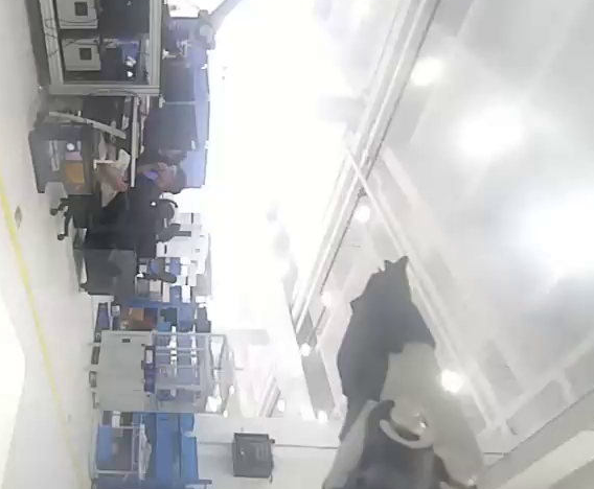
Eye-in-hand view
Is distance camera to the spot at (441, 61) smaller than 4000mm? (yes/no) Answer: no
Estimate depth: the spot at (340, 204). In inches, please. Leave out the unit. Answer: 271.4
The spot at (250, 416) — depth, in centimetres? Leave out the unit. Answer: 609.2
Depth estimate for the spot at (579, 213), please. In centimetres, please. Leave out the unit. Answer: 402.4
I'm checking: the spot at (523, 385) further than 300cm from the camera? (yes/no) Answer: yes
